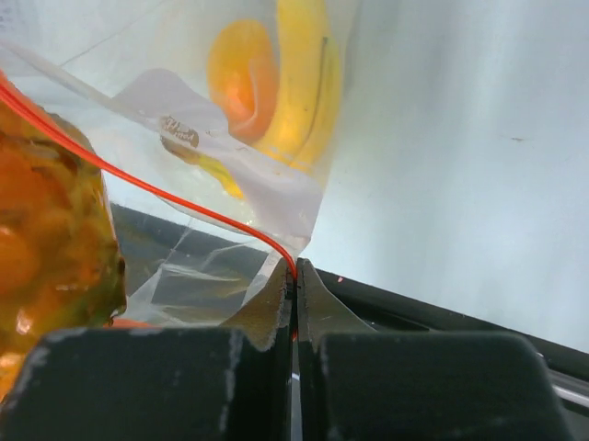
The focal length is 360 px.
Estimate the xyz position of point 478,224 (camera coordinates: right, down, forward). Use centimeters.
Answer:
(15.9, 0.5, 30.7)

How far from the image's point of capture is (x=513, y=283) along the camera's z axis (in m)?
0.309

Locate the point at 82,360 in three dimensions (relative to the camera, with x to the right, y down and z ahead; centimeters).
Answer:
(-1.9, 1.3, 3.2)

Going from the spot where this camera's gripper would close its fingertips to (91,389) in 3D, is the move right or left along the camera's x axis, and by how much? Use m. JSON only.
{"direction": "left", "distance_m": 0.016}

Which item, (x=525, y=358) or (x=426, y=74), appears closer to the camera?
(x=525, y=358)

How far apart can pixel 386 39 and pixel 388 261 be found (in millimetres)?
201

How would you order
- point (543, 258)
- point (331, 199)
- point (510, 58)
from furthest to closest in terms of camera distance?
point (331, 199) → point (543, 258) → point (510, 58)

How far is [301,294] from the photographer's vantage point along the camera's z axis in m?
0.103

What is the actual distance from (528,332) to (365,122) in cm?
24.1

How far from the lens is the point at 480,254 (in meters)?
0.314

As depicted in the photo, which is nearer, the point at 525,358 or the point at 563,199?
the point at 525,358

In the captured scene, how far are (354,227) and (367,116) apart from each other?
109 mm

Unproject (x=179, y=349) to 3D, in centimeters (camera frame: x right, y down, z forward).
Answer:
(-1.1, 1.2, 3.3)

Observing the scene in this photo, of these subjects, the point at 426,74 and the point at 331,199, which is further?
the point at 331,199

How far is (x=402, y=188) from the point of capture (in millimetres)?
326

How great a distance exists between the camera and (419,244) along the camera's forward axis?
0.336 meters

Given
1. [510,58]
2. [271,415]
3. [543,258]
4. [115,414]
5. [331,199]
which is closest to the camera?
[115,414]

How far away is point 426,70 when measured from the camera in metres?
0.285

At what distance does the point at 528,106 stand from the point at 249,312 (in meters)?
0.277

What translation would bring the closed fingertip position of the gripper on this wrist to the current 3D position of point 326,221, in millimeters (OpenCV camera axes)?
(35, -14, 225)

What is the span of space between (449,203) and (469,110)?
0.078 metres

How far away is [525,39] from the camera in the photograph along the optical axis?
0.251 metres

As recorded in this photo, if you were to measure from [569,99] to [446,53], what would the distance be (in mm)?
92

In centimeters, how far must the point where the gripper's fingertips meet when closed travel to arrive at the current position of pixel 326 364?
11.6

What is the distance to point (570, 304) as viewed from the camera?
29.5 centimetres

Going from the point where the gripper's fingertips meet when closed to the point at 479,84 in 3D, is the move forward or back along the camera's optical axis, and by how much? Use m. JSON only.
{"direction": "forward", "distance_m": 0.122}

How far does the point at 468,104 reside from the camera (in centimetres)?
27.9
